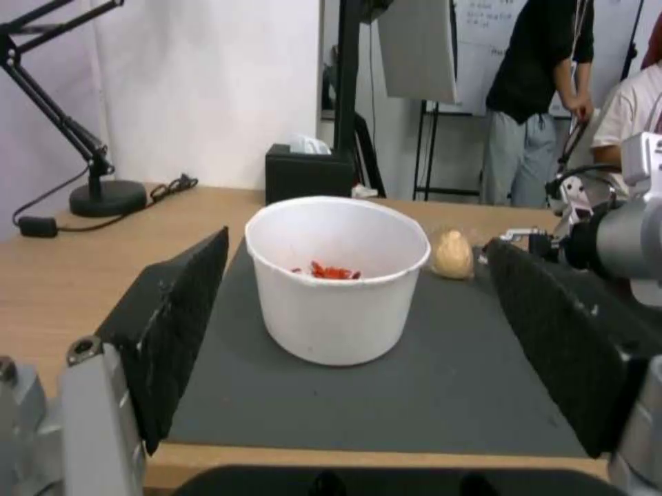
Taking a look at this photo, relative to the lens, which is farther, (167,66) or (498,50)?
(498,50)

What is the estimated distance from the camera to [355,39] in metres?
0.916

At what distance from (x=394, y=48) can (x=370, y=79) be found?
0.951m

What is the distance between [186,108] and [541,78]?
6.618ft

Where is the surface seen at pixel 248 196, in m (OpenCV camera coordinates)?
(-0.206, -0.097, 0.833)

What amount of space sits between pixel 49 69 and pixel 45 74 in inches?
0.47

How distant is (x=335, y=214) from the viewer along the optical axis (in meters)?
0.523

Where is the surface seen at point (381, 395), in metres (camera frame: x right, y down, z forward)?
(0.053, 0.115, 0.349)

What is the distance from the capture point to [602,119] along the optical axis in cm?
184.8

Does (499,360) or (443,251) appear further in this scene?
(443,251)

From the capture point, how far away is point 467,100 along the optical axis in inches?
108.15

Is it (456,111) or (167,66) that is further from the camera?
(456,111)

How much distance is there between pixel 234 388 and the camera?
1.137 feet

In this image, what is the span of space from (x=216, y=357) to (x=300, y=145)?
0.504 m

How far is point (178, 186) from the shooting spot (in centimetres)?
82.4

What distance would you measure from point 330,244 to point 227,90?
484 mm

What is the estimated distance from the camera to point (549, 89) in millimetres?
1983

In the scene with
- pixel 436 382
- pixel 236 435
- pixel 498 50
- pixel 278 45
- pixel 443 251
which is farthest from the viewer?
pixel 498 50

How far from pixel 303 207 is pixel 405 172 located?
2.692m

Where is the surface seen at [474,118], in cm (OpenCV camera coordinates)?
(123.9, -84.1, 288.3)

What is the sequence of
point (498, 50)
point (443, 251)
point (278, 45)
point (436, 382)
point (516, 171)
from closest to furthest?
point (436, 382) → point (443, 251) → point (278, 45) → point (516, 171) → point (498, 50)

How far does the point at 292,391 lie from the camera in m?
0.347

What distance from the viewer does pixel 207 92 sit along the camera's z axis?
82.2cm
